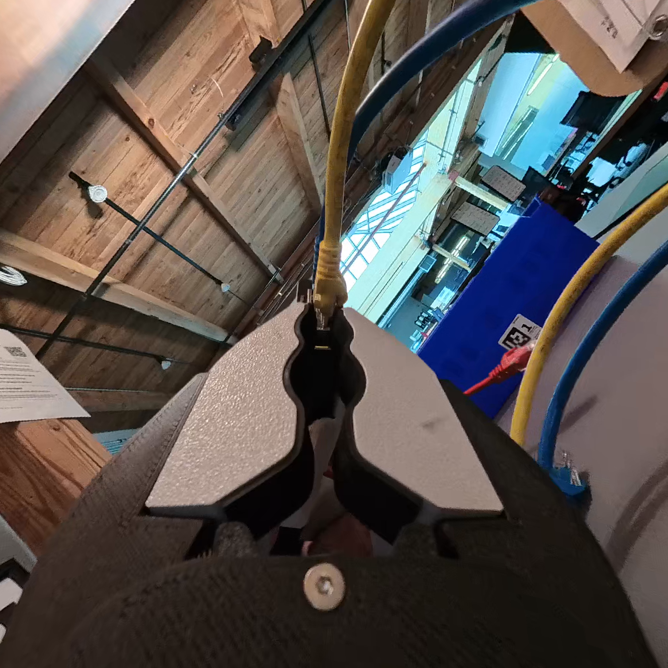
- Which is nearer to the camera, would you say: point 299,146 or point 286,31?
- Point 286,31
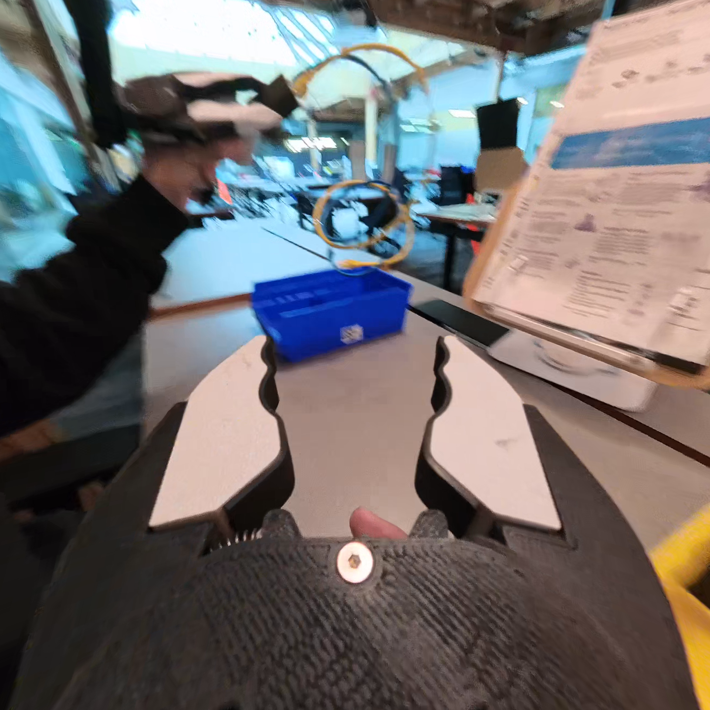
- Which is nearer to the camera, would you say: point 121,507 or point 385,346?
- Point 121,507
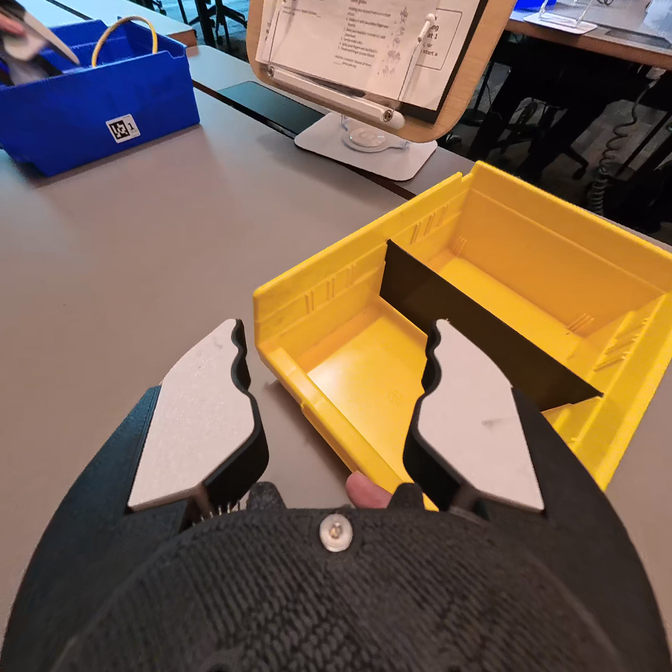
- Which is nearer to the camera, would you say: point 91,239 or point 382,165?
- Point 91,239
